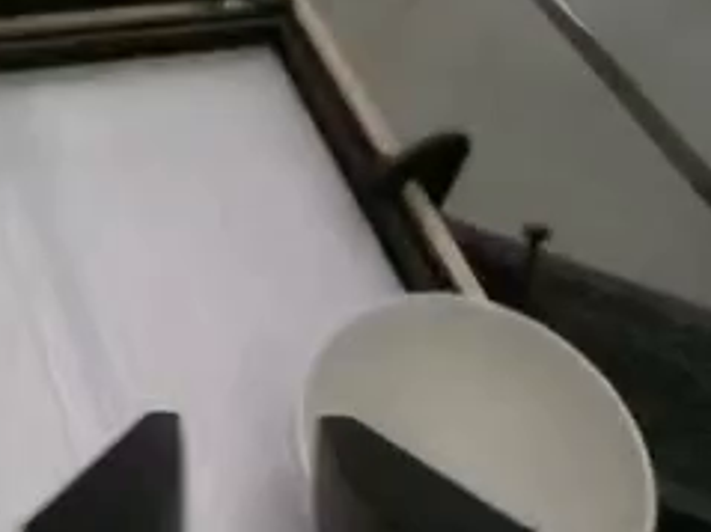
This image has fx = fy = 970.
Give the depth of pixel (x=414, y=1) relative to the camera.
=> About 89.4 in from the camera.
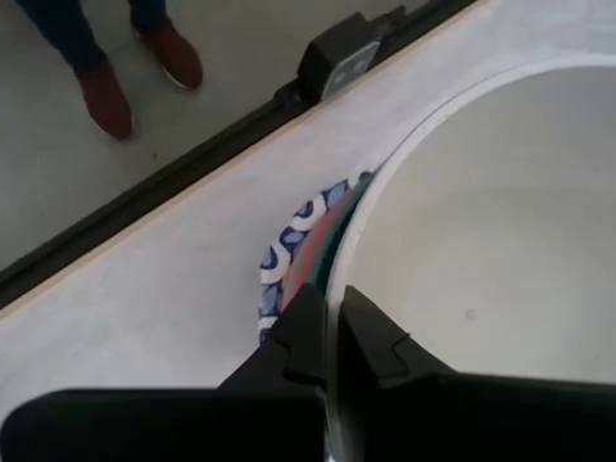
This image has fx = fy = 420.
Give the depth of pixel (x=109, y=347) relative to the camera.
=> About 10.5 in from the camera.
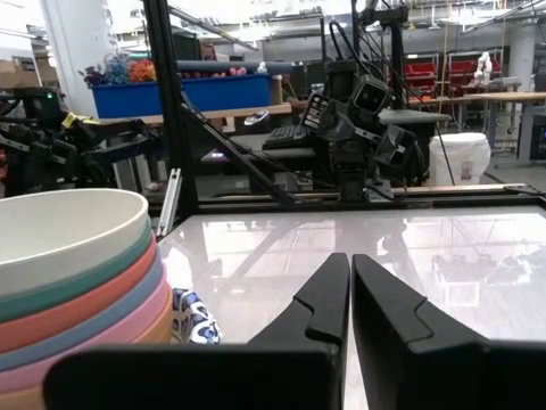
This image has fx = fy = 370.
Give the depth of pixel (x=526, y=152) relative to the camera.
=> About 168.1 in from the camera.
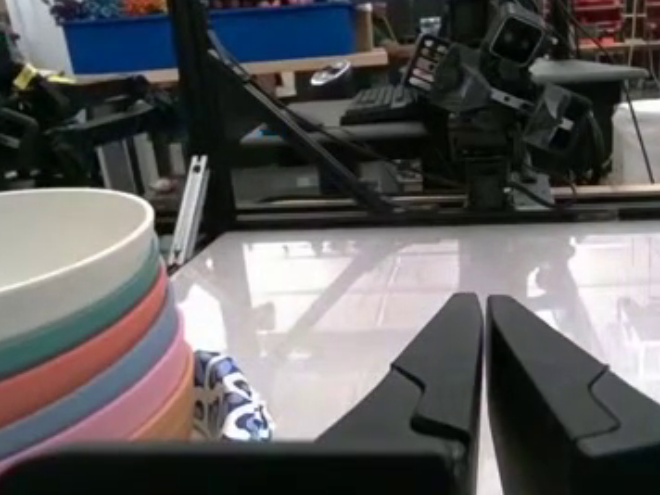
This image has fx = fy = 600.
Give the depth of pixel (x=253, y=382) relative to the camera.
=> About 19.3 in from the camera.
